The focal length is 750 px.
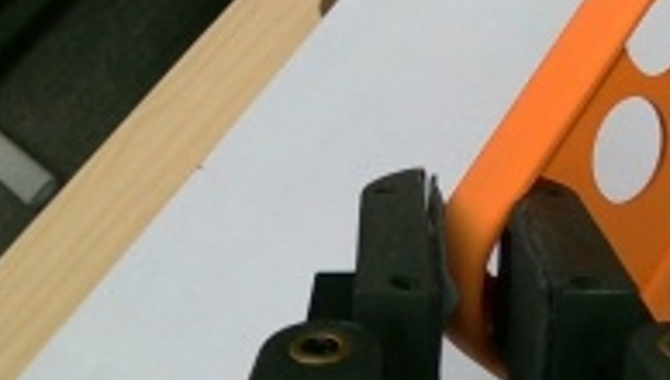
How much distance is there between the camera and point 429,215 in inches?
3.88

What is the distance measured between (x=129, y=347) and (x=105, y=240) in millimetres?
91

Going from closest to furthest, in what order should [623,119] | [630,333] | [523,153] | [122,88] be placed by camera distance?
[630,333]
[523,153]
[623,119]
[122,88]

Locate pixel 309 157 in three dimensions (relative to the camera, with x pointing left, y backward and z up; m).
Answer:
(0.012, -0.385, 0.016)

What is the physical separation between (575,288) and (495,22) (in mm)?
333

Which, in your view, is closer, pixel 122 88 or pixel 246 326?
pixel 246 326

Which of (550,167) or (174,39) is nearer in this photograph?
(550,167)

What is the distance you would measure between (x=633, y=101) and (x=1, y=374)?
35.0cm

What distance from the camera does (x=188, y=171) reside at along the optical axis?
1.449ft

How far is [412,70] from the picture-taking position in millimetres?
390

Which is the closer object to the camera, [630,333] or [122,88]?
[630,333]

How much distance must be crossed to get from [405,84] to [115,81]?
4.070 feet

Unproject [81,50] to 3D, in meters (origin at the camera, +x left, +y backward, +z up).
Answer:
(0.515, -1.626, 0.285)

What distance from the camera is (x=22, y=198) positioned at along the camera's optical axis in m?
1.410

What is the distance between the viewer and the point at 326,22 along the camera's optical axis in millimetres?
432

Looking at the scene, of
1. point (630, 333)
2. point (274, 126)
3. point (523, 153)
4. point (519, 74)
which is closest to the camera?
point (630, 333)

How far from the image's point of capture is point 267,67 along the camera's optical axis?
464 millimetres

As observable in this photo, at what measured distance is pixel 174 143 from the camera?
45.9 cm

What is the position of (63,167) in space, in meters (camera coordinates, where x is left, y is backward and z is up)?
(0.496, -1.453, 0.039)

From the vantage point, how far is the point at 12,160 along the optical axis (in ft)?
4.811

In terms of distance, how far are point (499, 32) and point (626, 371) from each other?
1.087ft

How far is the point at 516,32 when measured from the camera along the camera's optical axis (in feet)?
1.239

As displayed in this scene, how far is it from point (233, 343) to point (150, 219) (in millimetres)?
118
